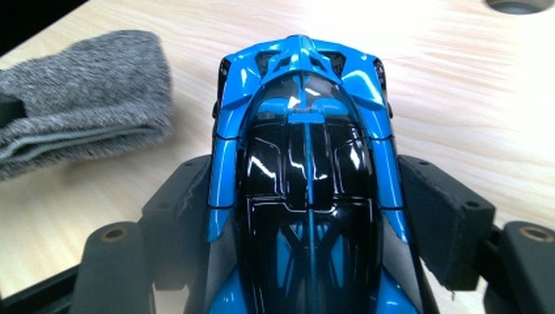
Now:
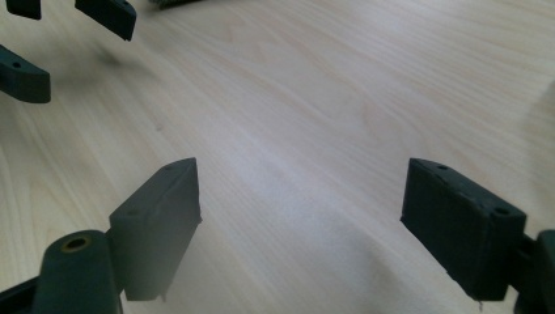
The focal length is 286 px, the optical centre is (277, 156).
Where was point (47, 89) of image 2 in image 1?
moved
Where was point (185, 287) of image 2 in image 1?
out of view
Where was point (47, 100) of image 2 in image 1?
moved
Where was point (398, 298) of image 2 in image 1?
out of view
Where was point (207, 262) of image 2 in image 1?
out of view
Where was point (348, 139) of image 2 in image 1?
hidden
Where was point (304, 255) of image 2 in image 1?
out of view
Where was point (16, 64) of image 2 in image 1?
moved
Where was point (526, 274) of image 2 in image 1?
on the gripper
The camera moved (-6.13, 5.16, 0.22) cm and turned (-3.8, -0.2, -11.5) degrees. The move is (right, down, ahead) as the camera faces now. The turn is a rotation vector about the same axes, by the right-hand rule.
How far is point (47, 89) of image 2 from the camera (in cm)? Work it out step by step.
Same point in image 1: it moved, so can't triangulate
Estimated depth: about 14.4 cm
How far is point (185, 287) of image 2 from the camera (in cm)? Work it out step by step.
Same point in image 1: out of view, so can't triangulate
Estimated depth: about 13.2 cm
